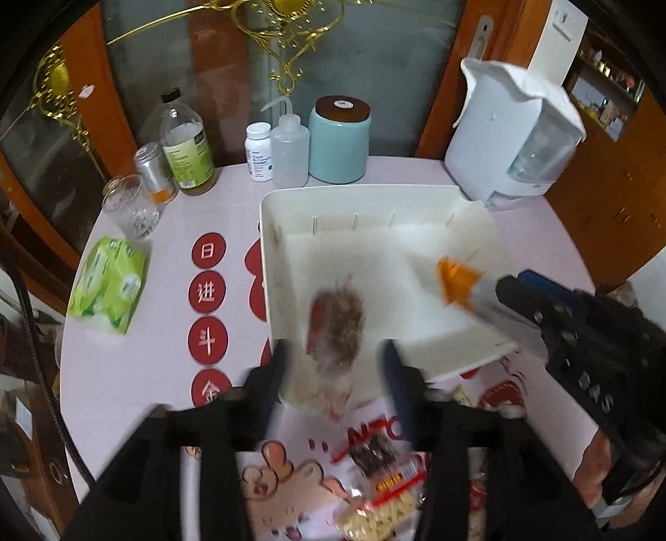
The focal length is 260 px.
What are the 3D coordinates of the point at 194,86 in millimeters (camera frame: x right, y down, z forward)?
(-234, -334, 294)

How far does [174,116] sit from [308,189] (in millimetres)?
244

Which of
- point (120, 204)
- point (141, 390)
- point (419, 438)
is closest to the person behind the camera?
point (419, 438)

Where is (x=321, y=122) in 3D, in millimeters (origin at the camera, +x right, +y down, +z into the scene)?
(-15, -239, 331)

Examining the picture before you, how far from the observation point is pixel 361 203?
1.104 ft

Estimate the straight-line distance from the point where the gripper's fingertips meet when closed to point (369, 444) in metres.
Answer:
0.175

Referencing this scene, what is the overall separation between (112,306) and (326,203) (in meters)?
0.331

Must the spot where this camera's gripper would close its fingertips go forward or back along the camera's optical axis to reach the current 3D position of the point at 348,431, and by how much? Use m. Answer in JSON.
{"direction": "forward", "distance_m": 0.125}

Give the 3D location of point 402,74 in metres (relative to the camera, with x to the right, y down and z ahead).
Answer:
(0.136, -0.393, 0.353)

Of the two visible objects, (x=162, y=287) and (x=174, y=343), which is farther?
(x=162, y=287)

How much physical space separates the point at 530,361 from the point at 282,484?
1.318ft

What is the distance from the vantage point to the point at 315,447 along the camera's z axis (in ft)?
0.799

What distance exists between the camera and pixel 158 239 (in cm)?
34.6

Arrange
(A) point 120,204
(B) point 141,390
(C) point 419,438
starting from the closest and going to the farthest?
(C) point 419,438 < (B) point 141,390 < (A) point 120,204

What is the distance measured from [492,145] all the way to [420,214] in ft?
0.630

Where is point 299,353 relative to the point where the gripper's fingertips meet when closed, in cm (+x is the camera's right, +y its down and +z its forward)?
(-3.7, 4.8, 15.9)

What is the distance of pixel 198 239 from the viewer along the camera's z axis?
1.155 ft

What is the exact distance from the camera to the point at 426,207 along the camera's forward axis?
1.193 ft

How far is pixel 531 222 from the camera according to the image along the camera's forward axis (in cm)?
46.3

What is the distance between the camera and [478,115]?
32.5 centimetres

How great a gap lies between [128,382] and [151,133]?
1.420 ft

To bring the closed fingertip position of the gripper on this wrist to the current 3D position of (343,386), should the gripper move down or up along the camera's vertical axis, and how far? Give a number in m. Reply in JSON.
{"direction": "down", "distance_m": 0.084}

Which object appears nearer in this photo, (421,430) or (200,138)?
(421,430)

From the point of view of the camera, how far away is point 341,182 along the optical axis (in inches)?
16.68

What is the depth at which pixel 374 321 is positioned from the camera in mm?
321

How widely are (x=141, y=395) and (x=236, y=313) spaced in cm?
17.8

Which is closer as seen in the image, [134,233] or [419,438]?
[419,438]
